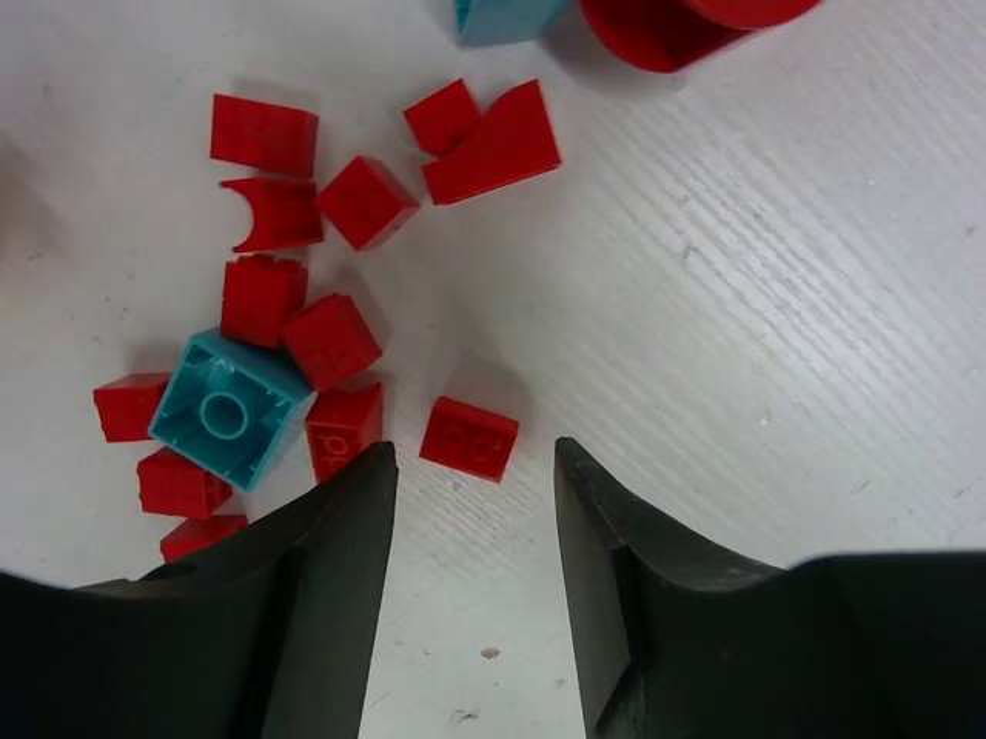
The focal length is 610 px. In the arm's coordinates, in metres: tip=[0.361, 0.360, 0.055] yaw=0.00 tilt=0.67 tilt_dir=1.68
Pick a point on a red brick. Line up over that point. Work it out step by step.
Red brick: pixel (190, 535)
Spot straight below the gripper: (482, 433)
Offset right in the image: about -0.090 m
Offset up in the image: about -0.034 m
Image right, in the arm's axes = (cos(yaw), sin(yaw)) = (cos(0.00), sin(0.00)) = (1.000, 0.000)
Image up, in the arm's axes = (-sin(yaw), cos(yaw)) = (0.000, 1.000)
Move = offset right * image right + offset up * image up = -0.090 * (1.000, 0.000) + (-0.034) * (0.000, 1.000) = (-0.090, -0.034) m
Goal = tip + move = (0.361, 0.360) + (-0.090, -0.034) = (0.271, 0.326) m
Distance to move = sqrt((-0.090)^2 + (-0.034)^2) = 0.096 m
Already lined up (within 0.02 m)? 0.096 >= 0.02, so no
